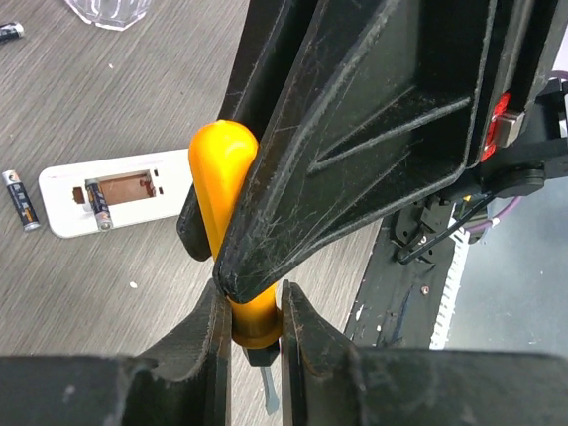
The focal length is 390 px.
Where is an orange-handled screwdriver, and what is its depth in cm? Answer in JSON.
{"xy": [223, 149], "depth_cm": 8.6}
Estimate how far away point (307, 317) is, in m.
0.101
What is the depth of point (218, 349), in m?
0.081
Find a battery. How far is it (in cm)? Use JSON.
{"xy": [17, 190], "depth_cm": 25.4}
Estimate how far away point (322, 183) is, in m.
0.098
